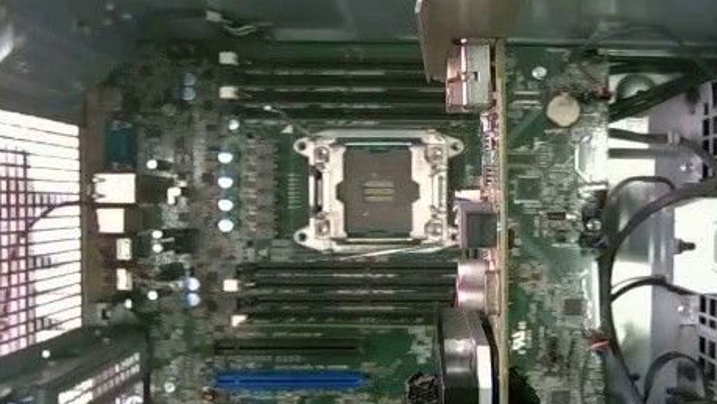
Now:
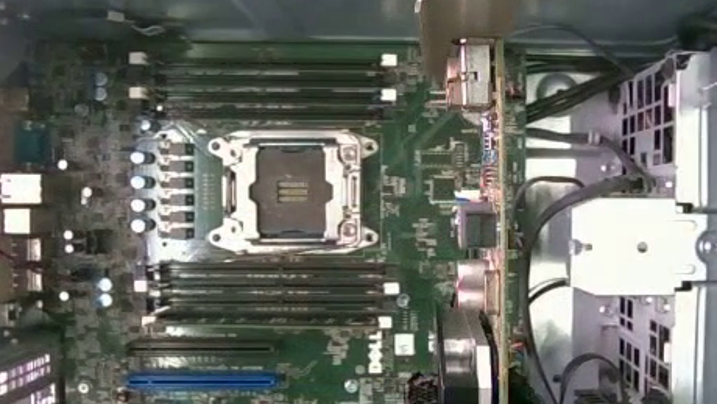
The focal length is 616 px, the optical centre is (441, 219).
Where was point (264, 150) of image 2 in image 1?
[350, 150]
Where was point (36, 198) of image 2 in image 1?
[131, 198]
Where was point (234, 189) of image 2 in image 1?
[321, 188]
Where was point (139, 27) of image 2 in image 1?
[231, 27]
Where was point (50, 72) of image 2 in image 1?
[137, 72]
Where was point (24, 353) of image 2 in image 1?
[119, 352]
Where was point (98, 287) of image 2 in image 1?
[186, 287]
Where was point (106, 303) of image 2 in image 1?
[194, 302]
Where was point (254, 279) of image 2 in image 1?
[340, 279]
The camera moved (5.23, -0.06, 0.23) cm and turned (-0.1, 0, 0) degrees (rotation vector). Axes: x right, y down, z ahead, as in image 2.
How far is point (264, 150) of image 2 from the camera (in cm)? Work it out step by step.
Match in image 1: (350, 150)
Lens distortion: small
With the camera's turn undone = (350, 150) rotated by (0.1, 0, 0) degrees = (350, 149)
Parallax in x = 350 - 264 = 86 px
Pixels from centre = 350 - 441 = -91 px
Depth = (focal length · move right - pixels from centre · move ahead) / parallax = (616 · 5.23 - (-91) · 0.23) / 86 = (3221.68 - (-20.93)) / 86 = 3242.61 / 86 = 37.7 cm
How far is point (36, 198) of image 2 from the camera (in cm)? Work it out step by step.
Match in image 1: (131, 198)
Lens distortion: small
With the camera's turn undone = (131, 198) rotated by (0.1, 0, 0) degrees = (131, 197)
Parallax in x = 131 - 36 = 95 px
Pixels from centre = 131 - 441 = -310 px
Depth = (focal length · move right - pixels from centre · move ahead) / parallax = (616 · 5.23 - (-310) · 0.23) / 95 = (3221.68 - (-71.3)) / 95 = 3292.98 / 95 = 34.7 cm
